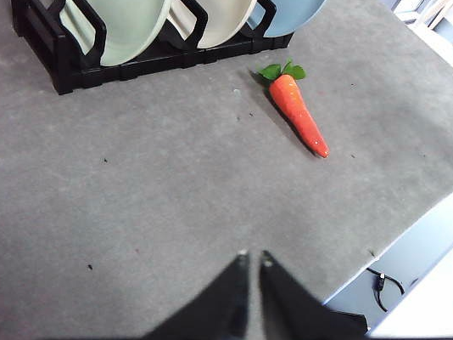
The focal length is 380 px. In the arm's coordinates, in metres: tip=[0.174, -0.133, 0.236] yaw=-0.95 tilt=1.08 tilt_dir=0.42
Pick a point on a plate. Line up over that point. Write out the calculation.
Plate: at (132, 8)
Going straight down, the gripper lands: below the picture
Offset right in the picture ≈ -0.099 m
Offset up in the picture ≈ 0.386 m
Picture right, in the arm's axes = (cos(yaw), sin(yaw)) = (cos(-0.95), sin(-0.95)) = (0.582, -0.813)
Picture up, in the arm's axes = (-sin(yaw), cos(yaw)) = (0.813, 0.582)
Move = offset right * picture right + offset up * picture up = -0.099 * (0.582, -0.813) + 0.386 * (0.813, 0.582) = (0.256, 0.305) m
Target = tip + move = (0.174, -0.133) + (0.256, 0.305) = (0.430, 0.172) m
Distance to move = sqrt(0.256^2 + 0.305^2) = 0.398 m
Lined up already (within 0.02 m)? 0.398 >= 0.02, so no
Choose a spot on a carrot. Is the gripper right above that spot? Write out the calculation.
Carrot: at (285, 92)
Going straight down, the gripper lands: below the picture
Offset right in the picture ≈ 0.116 m
Offset up in the picture ≈ 0.388 m
Picture right, in the arm's axes = (cos(yaw), sin(yaw)) = (cos(-0.95), sin(-0.95)) = (0.582, -0.813)
Picture up, in the arm's axes = (-sin(yaw), cos(yaw)) = (0.813, 0.582)
Move = offset right * picture right + offset up * picture up = 0.116 * (0.582, -0.813) + 0.388 * (0.813, 0.582) = (0.383, 0.132) m
Target = tip + move = (0.174, -0.133) + (0.383, 0.132) = (0.557, -0.001) m
Distance to move = sqrt(0.383^2 + 0.132^2) = 0.405 m
Lined up (within 0.02 m)? 0.405 >= 0.02, so no
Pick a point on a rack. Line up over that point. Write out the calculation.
Rack: at (74, 70)
Going straight down, the gripper lands: below the picture
Offset right in the picture ≈ -0.146 m
Offset up in the picture ≈ 0.320 m
Picture right, in the arm's axes = (cos(yaw), sin(yaw)) = (cos(-0.95), sin(-0.95)) = (0.582, -0.813)
Picture up, in the arm's axes = (-sin(yaw), cos(yaw)) = (0.813, 0.582)
Move = offset right * picture right + offset up * picture up = -0.146 * (0.582, -0.813) + 0.320 * (0.813, 0.582) = (0.175, 0.305) m
Target = tip + move = (0.174, -0.133) + (0.175, 0.305) = (0.349, 0.172) m
Distance to move = sqrt(0.175^2 + 0.305^2) = 0.352 m
Lined up already (within 0.02 m)? 0.352 >= 0.02, so no
